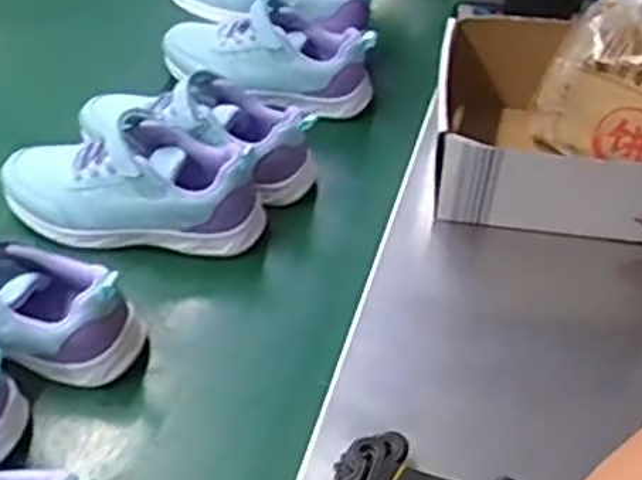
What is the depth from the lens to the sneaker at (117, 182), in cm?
63.2
